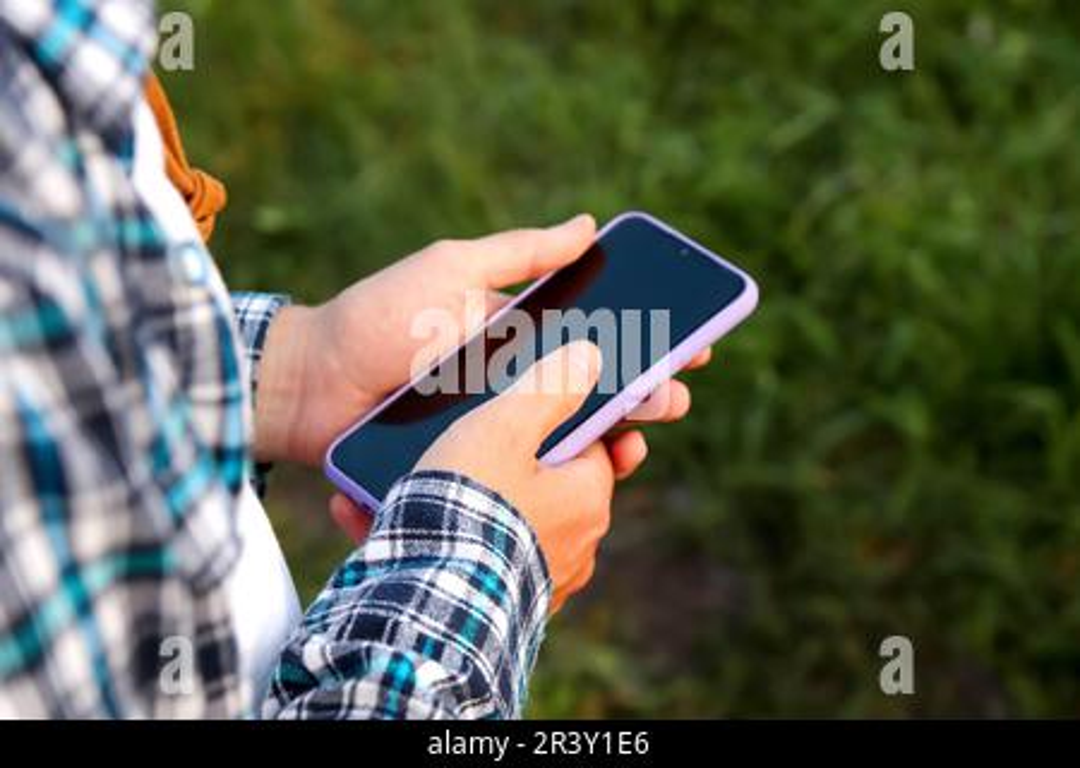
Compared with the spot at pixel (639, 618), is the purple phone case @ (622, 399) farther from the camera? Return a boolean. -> false
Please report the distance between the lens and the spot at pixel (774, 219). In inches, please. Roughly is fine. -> 37 inches
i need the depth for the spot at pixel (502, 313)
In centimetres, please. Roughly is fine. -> 71 centimetres
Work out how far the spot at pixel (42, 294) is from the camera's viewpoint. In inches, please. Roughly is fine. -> 18 inches
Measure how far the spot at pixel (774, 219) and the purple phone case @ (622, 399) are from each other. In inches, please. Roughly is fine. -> 12 inches
